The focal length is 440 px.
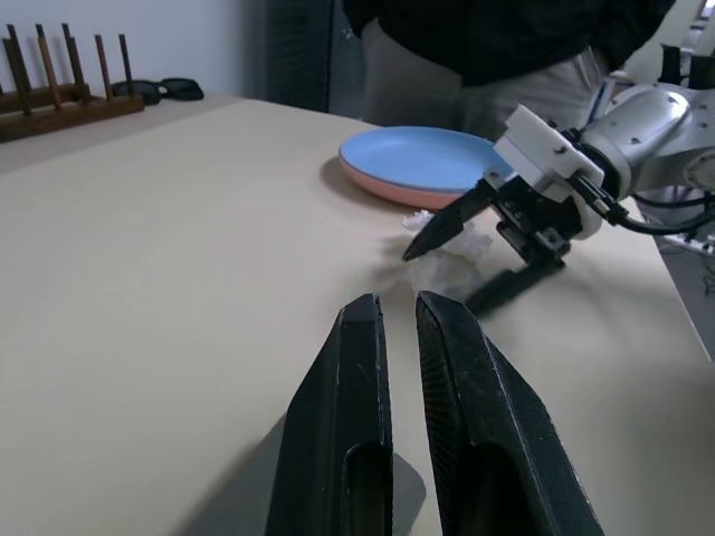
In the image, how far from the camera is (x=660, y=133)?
274 millimetres

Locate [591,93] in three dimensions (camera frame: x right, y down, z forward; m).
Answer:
(0.416, -0.319, 0.791)

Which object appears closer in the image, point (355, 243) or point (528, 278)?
point (528, 278)

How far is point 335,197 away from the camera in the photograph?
43.8 cm

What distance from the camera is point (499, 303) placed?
0.920 ft

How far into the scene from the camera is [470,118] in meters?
0.82

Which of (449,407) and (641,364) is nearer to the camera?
(449,407)

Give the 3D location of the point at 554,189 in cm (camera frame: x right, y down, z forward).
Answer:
(11.4, -4.7, 26.0)

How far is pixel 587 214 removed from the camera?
264 millimetres

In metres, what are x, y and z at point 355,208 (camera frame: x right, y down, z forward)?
(-0.005, -0.058, 0.421)

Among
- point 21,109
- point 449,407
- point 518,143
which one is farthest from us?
point 21,109

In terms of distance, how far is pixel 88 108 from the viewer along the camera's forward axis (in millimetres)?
577

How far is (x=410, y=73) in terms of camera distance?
0.81 m

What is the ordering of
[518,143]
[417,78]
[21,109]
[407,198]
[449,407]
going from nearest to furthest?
[449,407] < [518,143] < [407,198] < [21,109] < [417,78]

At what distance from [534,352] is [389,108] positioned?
0.69 metres

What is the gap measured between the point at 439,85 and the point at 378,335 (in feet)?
2.71

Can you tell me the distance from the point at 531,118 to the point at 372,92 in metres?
0.68

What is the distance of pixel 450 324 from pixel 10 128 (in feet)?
2.03

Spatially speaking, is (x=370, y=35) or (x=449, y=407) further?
(x=370, y=35)

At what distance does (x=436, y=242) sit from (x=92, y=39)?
682mm

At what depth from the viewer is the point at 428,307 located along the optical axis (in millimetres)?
87

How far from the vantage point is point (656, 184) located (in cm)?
28.9

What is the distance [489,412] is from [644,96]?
311mm
